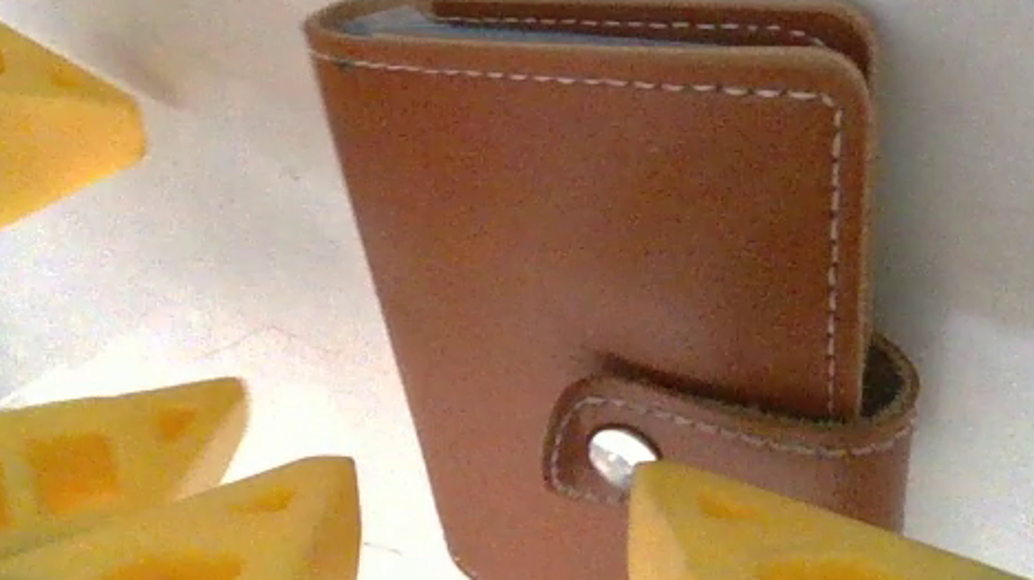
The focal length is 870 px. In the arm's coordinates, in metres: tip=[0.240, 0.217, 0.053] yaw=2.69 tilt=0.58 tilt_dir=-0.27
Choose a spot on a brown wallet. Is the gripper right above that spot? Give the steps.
Brown wallet: pixel (611, 188)
Spot straight below the gripper: (585, 383)
Offset right in the image ≈ -0.001 m
Offset up in the image ≈ 0.026 m
Image right, in the arm's axes = (cos(yaw), sin(yaw)) = (cos(2.69), sin(2.69)) = (-0.900, 0.436)
Image up, in the arm's axes = (-sin(yaw), cos(yaw)) = (-0.436, -0.900)
Move = offset right × image right + offset up × image up = -0.001 × (-0.900, 0.436) + 0.026 × (-0.436, -0.900) = (-0.010, -0.024) m
New position = tip + move = (0.240, 0.217) + (-0.010, -0.024) = (0.230, 0.193) m
Length of the move = √((-0.010)² + (-0.024)²) = 0.026 m
Lined up (within 0.02 m)? 0.026 ≥ 0.02, so no
